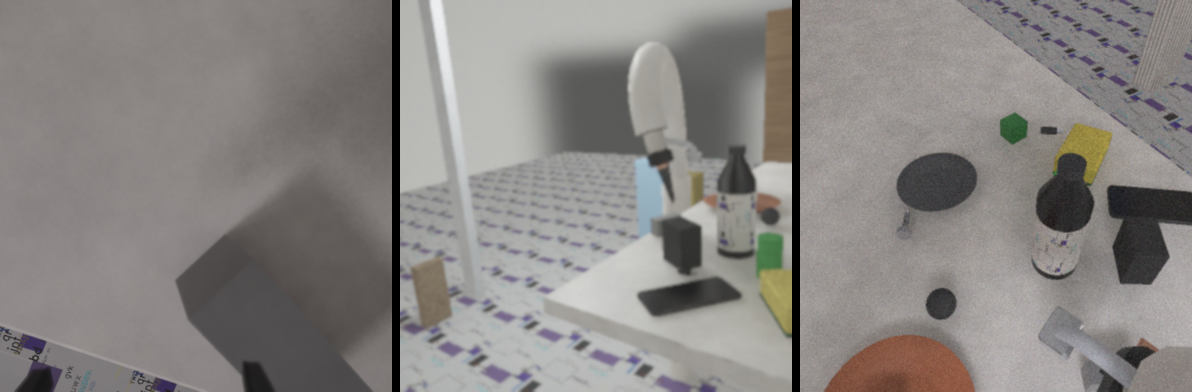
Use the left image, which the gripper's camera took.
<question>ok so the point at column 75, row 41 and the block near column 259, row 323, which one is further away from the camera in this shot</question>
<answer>the point at column 75, row 41</answer>
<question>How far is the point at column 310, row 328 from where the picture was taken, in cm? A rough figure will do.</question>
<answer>around 11 centimetres</answer>
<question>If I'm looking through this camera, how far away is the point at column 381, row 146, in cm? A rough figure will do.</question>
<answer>around 15 centimetres</answer>
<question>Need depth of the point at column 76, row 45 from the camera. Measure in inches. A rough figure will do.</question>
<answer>around 5 inches</answer>
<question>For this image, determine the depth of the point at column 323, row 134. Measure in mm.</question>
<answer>around 146 millimetres</answer>
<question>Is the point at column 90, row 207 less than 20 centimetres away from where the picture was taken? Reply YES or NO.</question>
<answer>YES</answer>
